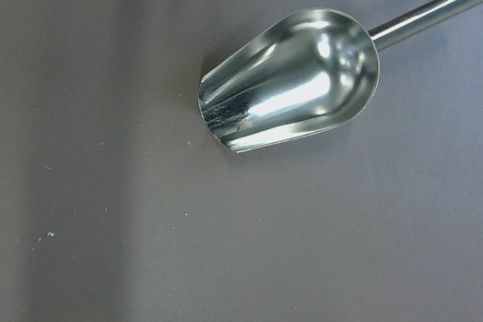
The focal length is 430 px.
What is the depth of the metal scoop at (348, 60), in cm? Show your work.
Real size ≈ 8.2 cm
Edge pixels: (314, 8), (371, 94)
Apparent size = √((371 − 314)² + (94 − 8)²) = 103 px
Depth = focal length × real size / apparent size = 430 × 8.2 / 103 = 34.2 cm
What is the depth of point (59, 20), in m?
0.37
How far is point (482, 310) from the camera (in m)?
0.39
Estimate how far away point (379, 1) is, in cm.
38.1
